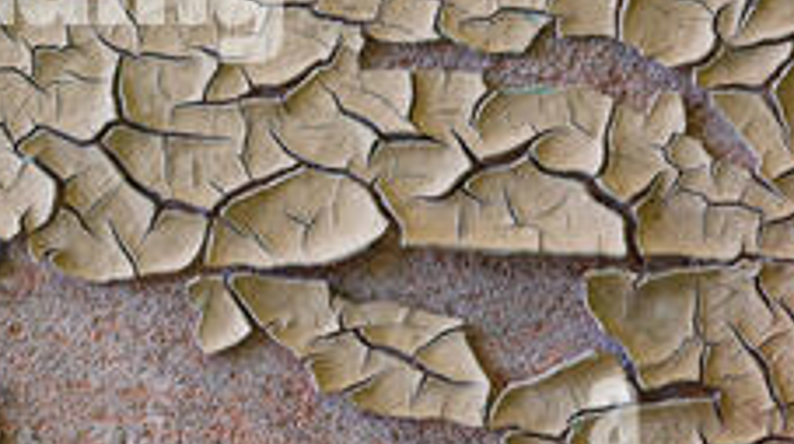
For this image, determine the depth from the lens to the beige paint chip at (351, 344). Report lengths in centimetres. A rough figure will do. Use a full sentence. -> Seen from the camera, the beige paint chip at (351, 344) lies at a depth of 47 centimetres.
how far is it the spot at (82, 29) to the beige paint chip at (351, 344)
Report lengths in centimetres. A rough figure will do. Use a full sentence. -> The 3D distance between the spot at (82, 29) and the beige paint chip at (351, 344) comes to 9 centimetres.
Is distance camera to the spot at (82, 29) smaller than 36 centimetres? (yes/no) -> No.
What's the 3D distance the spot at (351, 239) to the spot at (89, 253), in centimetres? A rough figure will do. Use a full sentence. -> As the crow flies, the spot at (351, 239) to the spot at (89, 253) is 5 centimetres.
